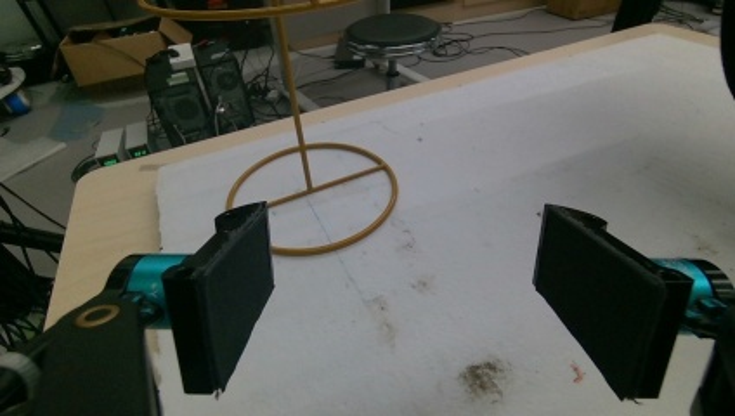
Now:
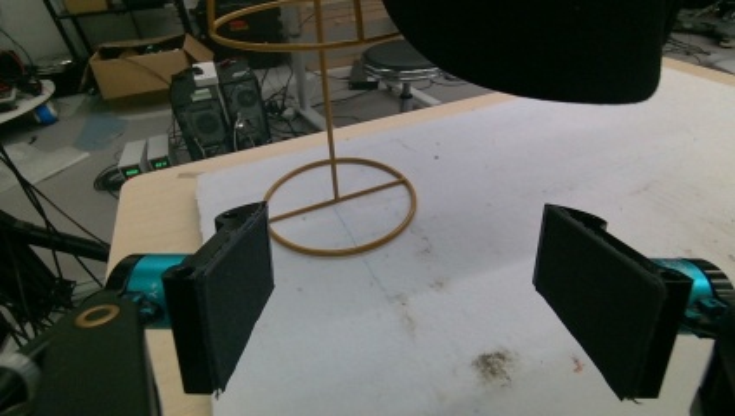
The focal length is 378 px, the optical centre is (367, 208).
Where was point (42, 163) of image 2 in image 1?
[16, 156]
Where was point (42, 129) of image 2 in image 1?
[14, 119]
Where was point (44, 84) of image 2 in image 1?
[13, 71]
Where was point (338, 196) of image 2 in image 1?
[312, 187]
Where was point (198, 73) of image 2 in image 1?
[174, 56]
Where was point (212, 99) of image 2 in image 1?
[189, 83]
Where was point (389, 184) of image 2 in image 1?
[368, 171]
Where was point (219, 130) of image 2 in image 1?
[199, 116]
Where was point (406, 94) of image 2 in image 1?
[392, 72]
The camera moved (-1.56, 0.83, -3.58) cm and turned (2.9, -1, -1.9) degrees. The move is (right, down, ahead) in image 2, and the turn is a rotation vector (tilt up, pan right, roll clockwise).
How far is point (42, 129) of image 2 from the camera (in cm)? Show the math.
Same point in image 1: (14, 119)
Lens distortion: small
Without the rotation = (14, 119) rotated by (-2.9, 1, 1.9) degrees = (33, 129)
Shift in x = 33 − 42 = -9 px, too small to triangulate
Depth by eye ≈ 215.8 cm
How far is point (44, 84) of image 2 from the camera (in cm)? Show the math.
Same point in image 1: (13, 71)
Lens distortion: small
Without the rotation = (13, 71) rotated by (-2.9, 1, 1.9) degrees = (35, 83)
Shift in x = 35 − 44 = -9 px, too small to triangulate
Depth by eye ≈ 229.7 cm
